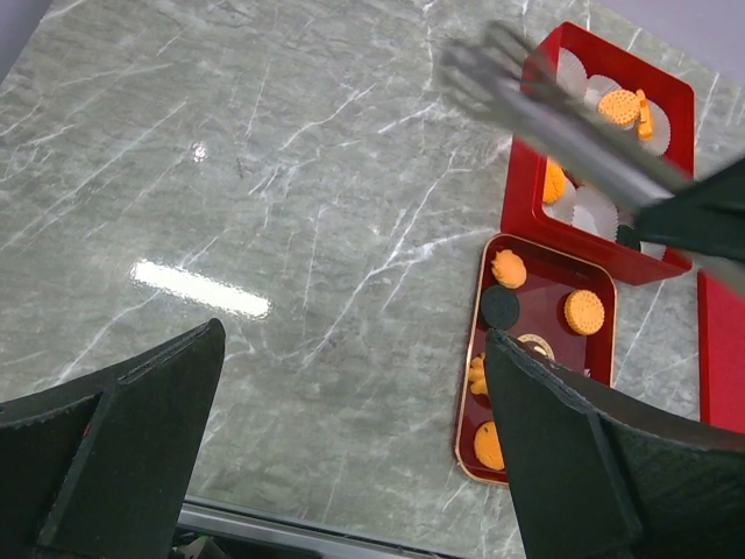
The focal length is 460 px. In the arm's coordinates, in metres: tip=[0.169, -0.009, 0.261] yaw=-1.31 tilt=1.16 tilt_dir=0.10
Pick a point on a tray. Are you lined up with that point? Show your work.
Tray: pixel (557, 273)
Going straight down, the gripper lands at: (265, 372)
Offset right in the picture ≈ 0.302 m
Offset up in the picture ≈ 0.113 m
Picture right, in the arm's axes = (cos(yaw), sin(yaw)) = (cos(-1.31), sin(-1.31)) = (0.258, -0.966)
Picture up, in the arm's axes = (-sin(yaw), cos(yaw)) = (0.966, 0.258)
Move = offset right * picture right + offset up * picture up = 0.302 * (0.258, -0.966) + 0.113 * (0.966, 0.258) = (0.187, -0.263) m
New position = tip + move = (0.169, -0.009) + (0.187, -0.263) = (0.356, -0.272) m
Length of the move = sqrt(0.187^2 + (-0.263)^2) = 0.323 m
Lined up (within 0.02 m)? 0.323 >= 0.02, so no
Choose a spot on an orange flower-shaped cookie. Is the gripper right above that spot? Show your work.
Orange flower-shaped cookie: pixel (487, 447)
Going straight down, the gripper lands at: (265, 372)
Offset right in the picture ≈ 0.203 m
Offset up in the picture ≈ -0.064 m
Picture right, in the arm's axes = (cos(yaw), sin(yaw)) = (cos(-1.31), sin(-1.31)) = (0.258, -0.966)
Picture up, in the arm's axes = (-sin(yaw), cos(yaw)) = (0.966, 0.258)
Move = offset right * picture right + offset up * picture up = 0.203 * (0.258, -0.966) + (-0.064) * (0.966, 0.258) = (-0.009, -0.213) m
New position = tip + move = (0.169, -0.009) + (-0.009, -0.213) = (0.160, -0.222) m
Length of the move = sqrt((-0.009)^2 + (-0.213)^2) = 0.213 m
Lined up (within 0.02 m)? 0.213 >= 0.02, so no
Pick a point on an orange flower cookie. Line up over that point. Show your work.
Orange flower cookie: pixel (583, 309)
Going straight down, the gripper lands at: (265, 372)
Offset right in the picture ≈ 0.325 m
Offset up in the picture ≈ 0.074 m
Picture right, in the arm's axes = (cos(yaw), sin(yaw)) = (cos(-1.31), sin(-1.31)) = (0.258, -0.966)
Picture up, in the arm's axes = (-sin(yaw), cos(yaw)) = (0.966, 0.258)
Move = offset right * picture right + offset up * picture up = 0.325 * (0.258, -0.966) + 0.074 * (0.966, 0.258) = (0.155, -0.295) m
New position = tip + move = (0.169, -0.009) + (0.155, -0.295) = (0.324, -0.304) m
Length of the move = sqrt(0.155^2 + (-0.295)^2) = 0.333 m
Lined up before moving (within 0.02 m)? 0.333 >= 0.02, so no
